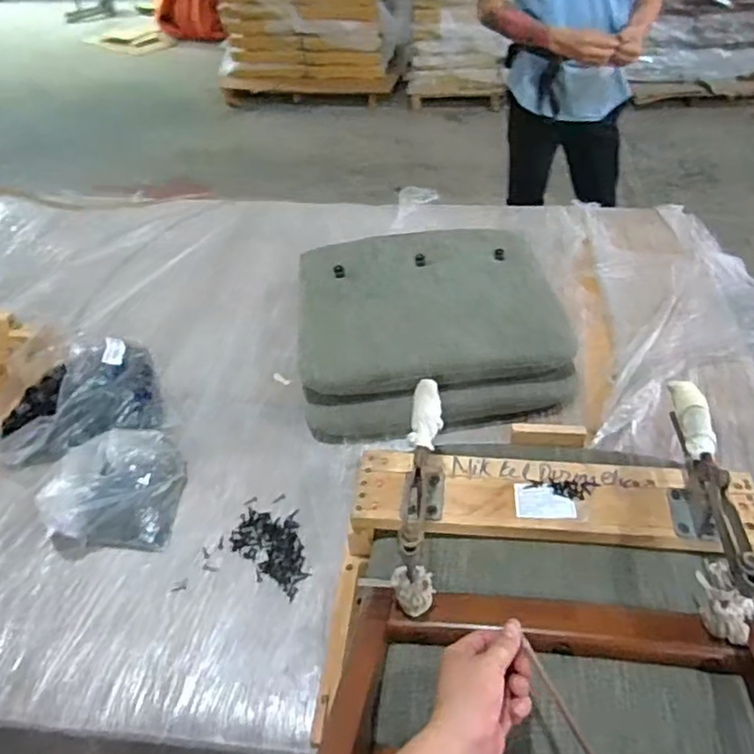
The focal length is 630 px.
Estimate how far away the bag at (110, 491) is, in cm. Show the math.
Endpoints: (35, 494), (183, 493)
Physical size ≈ 20.6 cm
Size in the image = sqrt((183 - 35)^2 + (494 - 493)^2) = 148 px
Distance from the camera = focal length * physical size / size in the image = 630 * 20.6 / 148 = 87.7 cm
